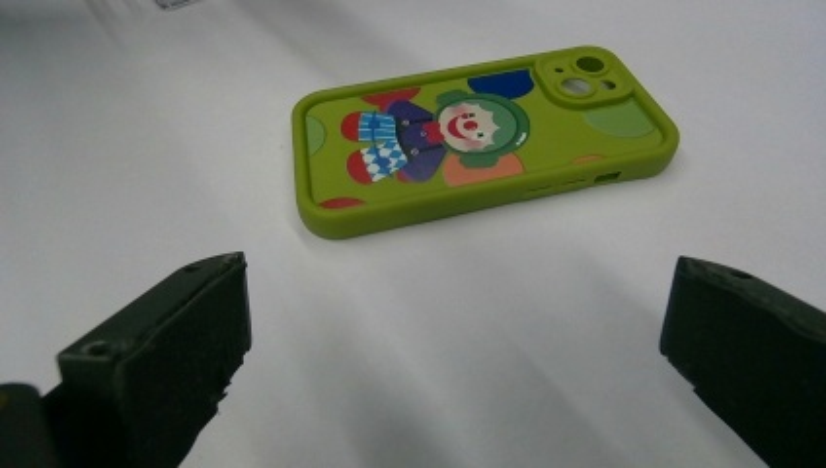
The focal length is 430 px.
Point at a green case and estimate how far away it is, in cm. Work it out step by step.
Position in the image: (443, 143)
Edges: (295, 172), (652, 100)
Span in pixels = sqrt((652 - 295)^2 + (172 - 100)^2) = 364 px
True span ≈ 14.9 cm
Depth = focal length * true span / span in pixels = 430 * 14.9 / 364 = 17.6 cm
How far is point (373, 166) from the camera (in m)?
0.165
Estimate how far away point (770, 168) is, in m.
0.167
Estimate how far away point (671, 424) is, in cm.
11.7
